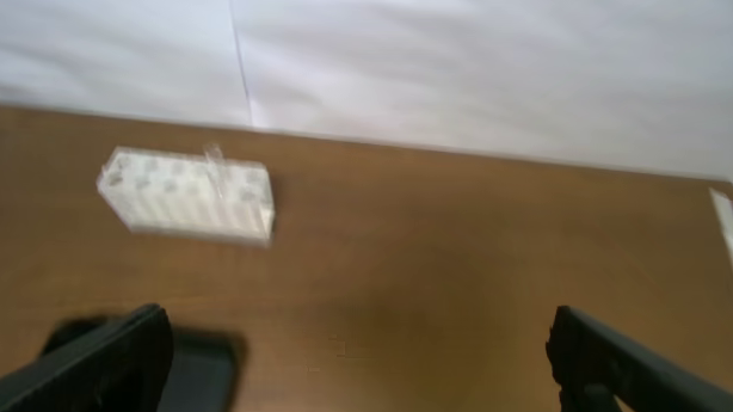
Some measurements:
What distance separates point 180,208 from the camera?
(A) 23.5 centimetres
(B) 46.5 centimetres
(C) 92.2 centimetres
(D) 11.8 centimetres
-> (B) 46.5 centimetres
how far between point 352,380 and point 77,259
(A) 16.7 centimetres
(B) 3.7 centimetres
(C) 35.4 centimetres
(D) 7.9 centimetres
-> (C) 35.4 centimetres
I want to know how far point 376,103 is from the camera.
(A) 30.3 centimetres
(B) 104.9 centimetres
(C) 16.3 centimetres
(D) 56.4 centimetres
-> (D) 56.4 centimetres
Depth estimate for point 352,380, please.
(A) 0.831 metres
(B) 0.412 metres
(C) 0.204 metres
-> (B) 0.412 metres
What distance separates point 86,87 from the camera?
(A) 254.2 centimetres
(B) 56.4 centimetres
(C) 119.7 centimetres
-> (B) 56.4 centimetres
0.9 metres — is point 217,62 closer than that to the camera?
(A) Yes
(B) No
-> (A) Yes
